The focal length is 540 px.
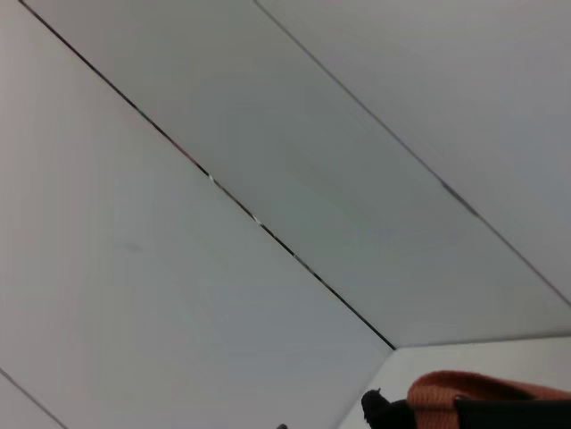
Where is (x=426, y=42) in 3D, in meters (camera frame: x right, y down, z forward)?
(0.103, -0.131, 0.412)

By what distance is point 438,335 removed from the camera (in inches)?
29.52

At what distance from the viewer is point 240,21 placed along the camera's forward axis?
1.790ft

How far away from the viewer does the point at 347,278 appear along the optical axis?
2.669 ft

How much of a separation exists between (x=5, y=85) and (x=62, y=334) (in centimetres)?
38.7

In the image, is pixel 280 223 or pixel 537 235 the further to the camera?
pixel 280 223

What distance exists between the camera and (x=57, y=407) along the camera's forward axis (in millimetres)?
745

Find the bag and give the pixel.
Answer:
(380, 409)

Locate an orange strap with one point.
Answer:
(482, 394)

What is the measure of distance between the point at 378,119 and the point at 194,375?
1.616ft

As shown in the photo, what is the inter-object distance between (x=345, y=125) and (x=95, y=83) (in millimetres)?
495

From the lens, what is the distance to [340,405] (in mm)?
853

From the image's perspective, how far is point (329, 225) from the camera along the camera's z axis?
2.389 ft

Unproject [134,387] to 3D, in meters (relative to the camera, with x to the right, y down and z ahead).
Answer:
(-0.224, 0.244, 0.776)

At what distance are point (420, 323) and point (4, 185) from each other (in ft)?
2.07

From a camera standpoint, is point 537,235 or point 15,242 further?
point 15,242

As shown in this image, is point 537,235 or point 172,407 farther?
point 172,407

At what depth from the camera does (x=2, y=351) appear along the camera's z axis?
2.438ft

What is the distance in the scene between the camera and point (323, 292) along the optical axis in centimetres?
88.5
